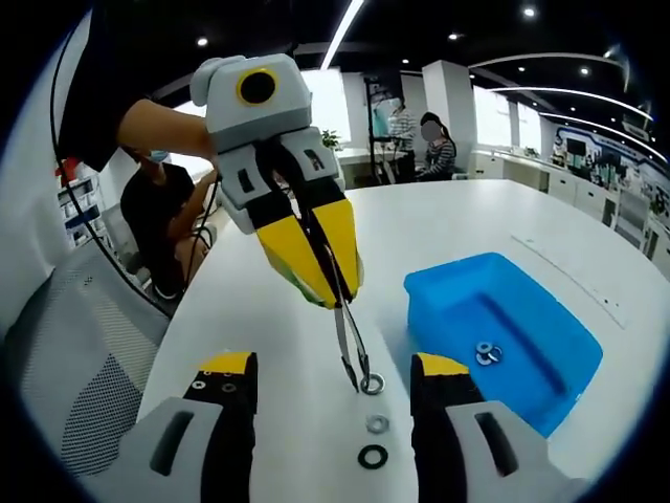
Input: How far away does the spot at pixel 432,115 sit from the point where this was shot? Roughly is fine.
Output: The camera is 167 centimeters from the spot at pixel 432,115.
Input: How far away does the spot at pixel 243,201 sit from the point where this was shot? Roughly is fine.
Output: The camera is 11 centimeters from the spot at pixel 243,201.
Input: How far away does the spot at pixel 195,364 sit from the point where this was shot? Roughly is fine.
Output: The camera is 17 centimeters from the spot at pixel 195,364.
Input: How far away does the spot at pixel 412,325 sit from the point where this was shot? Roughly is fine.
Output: The camera is 18 centimeters from the spot at pixel 412,325.
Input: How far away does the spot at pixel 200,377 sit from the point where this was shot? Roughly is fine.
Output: The camera is 7 centimeters from the spot at pixel 200,377.
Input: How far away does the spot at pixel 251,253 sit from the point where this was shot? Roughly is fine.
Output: The camera is 37 centimeters from the spot at pixel 251,253.
